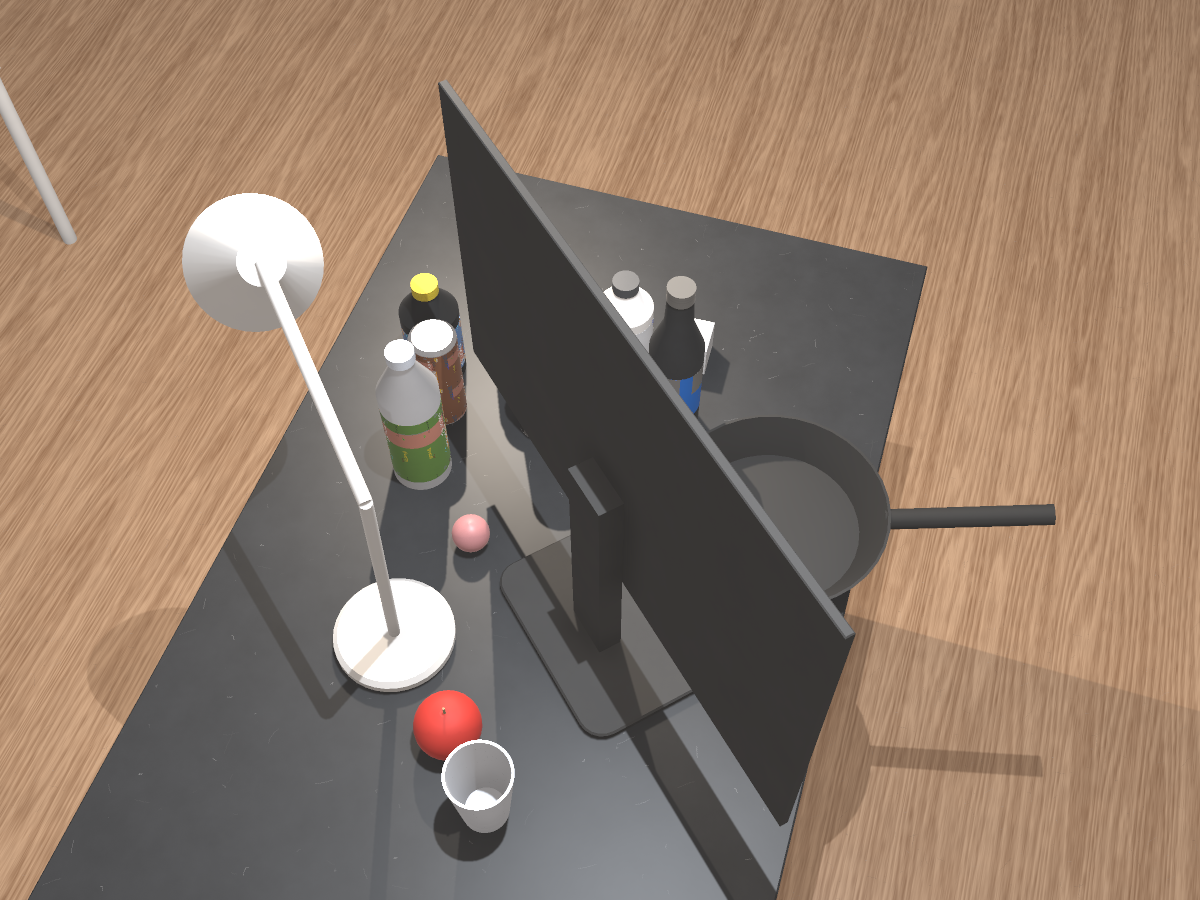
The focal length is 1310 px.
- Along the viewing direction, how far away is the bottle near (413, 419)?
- 4.4 ft.
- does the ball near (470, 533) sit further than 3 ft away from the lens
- Yes.
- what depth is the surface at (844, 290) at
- 5.3 ft.
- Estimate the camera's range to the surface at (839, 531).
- 4.7 ft.
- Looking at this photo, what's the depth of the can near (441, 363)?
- 4.6 ft.
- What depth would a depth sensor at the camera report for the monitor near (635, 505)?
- 3.6 ft.
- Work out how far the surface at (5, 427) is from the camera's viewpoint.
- 8.1 ft.
